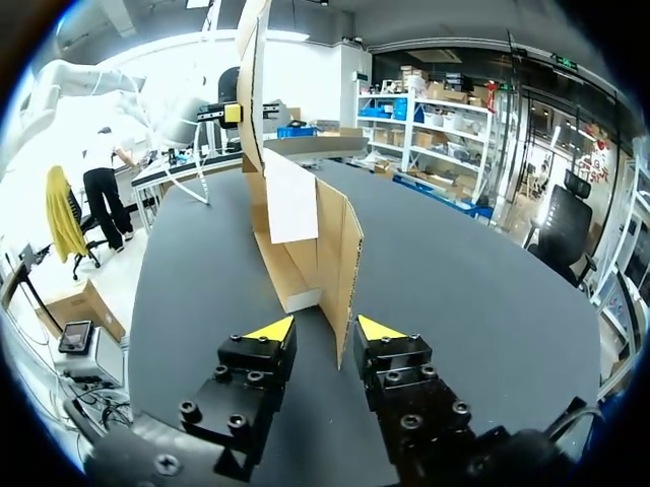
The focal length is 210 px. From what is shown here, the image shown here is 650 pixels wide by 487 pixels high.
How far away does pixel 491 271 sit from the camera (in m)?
0.28

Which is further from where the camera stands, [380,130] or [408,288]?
[380,130]

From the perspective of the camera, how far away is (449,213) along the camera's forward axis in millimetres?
472

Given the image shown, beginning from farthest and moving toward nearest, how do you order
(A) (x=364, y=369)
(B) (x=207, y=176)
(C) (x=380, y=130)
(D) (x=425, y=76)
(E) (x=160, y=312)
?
(C) (x=380, y=130), (D) (x=425, y=76), (B) (x=207, y=176), (E) (x=160, y=312), (A) (x=364, y=369)

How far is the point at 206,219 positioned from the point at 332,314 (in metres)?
0.34

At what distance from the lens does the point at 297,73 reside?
273.8cm

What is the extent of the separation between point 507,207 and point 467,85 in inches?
78.38

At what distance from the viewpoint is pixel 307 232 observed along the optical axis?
0.16m

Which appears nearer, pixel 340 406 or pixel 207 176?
pixel 340 406

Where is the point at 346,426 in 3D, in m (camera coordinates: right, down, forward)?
(0.015, 0.137, 0.116)

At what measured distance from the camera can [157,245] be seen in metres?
0.30

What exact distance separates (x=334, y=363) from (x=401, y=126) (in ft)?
11.23

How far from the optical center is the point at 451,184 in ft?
7.55

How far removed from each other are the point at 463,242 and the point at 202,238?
0.48 metres

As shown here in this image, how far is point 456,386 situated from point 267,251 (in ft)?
0.95

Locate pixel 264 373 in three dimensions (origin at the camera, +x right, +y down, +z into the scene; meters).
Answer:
(-0.024, 0.050, 0.068)

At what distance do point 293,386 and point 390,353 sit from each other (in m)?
0.11

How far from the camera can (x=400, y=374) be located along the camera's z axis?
0.07 meters

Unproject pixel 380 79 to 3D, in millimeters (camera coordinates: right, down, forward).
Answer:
(997, -3083, 3050)

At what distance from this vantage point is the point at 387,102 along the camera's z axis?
2828 millimetres

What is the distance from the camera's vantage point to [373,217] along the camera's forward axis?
418 millimetres

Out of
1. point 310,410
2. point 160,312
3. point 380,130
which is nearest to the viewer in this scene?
point 310,410

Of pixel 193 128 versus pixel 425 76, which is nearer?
pixel 193 128
